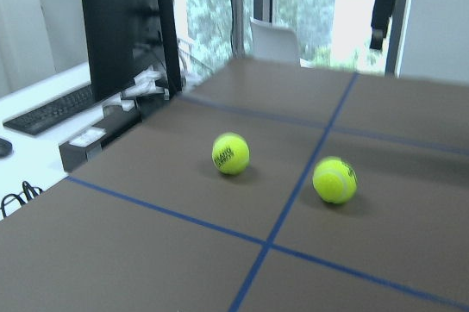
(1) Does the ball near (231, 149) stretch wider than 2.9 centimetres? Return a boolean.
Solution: True
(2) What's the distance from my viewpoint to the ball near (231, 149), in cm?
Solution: About 70.2 centimetres.
